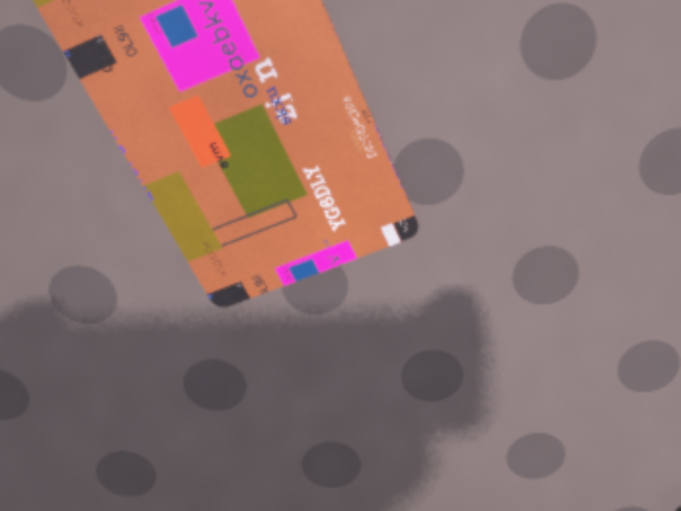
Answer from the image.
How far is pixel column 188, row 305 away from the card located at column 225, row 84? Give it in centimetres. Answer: 5.6cm
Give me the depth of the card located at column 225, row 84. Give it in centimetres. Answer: 19.6cm
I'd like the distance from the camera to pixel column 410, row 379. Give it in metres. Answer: 0.230m
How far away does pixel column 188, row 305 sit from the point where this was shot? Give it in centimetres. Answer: 22.2cm
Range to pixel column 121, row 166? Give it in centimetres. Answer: 20.6cm
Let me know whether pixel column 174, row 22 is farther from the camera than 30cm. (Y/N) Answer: N
